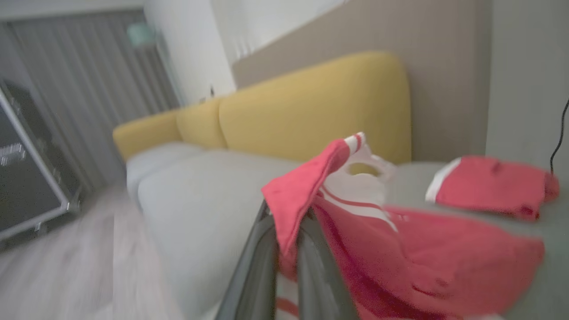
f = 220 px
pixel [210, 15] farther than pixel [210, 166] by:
55 centimeters
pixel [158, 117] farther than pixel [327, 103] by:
163 centimeters
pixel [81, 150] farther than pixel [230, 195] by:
190 centimeters
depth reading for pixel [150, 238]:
127 centimeters
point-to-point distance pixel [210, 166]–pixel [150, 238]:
67 centimeters
